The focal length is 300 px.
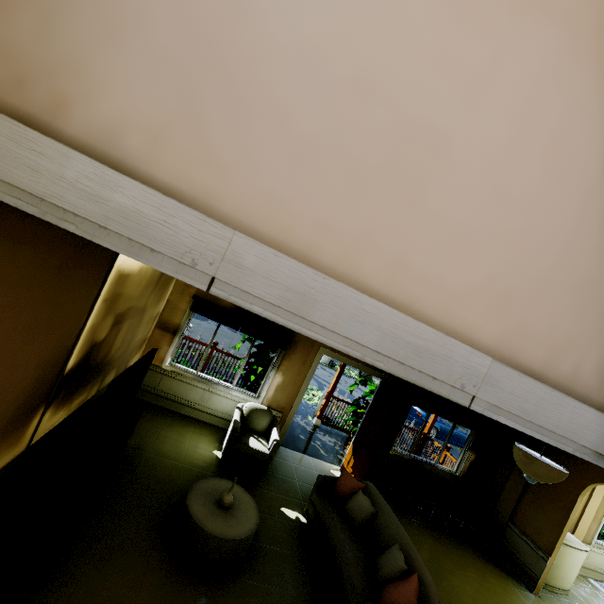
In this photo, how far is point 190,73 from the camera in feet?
2.77

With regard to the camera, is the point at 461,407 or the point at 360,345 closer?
the point at 360,345

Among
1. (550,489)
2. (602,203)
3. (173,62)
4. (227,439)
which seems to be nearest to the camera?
(173,62)

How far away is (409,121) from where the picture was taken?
97 centimetres

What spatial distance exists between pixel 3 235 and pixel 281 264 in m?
1.41

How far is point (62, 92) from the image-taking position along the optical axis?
0.79 m

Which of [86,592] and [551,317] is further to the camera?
[86,592]

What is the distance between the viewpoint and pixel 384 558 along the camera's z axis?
3.38m

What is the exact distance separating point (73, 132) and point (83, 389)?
11.4ft

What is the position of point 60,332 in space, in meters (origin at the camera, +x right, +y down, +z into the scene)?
(-1.85, 0.24, 2.31)

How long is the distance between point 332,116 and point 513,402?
119cm

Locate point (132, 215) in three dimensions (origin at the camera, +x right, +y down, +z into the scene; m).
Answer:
(-0.47, -0.24, 0.83)

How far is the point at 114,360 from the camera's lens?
4047 millimetres

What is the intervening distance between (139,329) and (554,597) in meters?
8.58

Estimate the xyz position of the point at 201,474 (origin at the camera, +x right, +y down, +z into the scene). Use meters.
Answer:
(-1.46, 2.51, 4.40)

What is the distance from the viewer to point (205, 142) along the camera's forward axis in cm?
87

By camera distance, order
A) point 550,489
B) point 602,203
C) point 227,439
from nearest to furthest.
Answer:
point 602,203 < point 227,439 < point 550,489

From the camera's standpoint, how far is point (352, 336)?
3.23ft

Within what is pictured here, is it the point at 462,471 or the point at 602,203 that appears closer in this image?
the point at 602,203

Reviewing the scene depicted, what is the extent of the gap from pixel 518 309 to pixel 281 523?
445cm

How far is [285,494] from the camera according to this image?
4805 millimetres

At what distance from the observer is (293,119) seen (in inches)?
35.7

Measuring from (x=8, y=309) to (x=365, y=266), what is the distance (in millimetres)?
1929
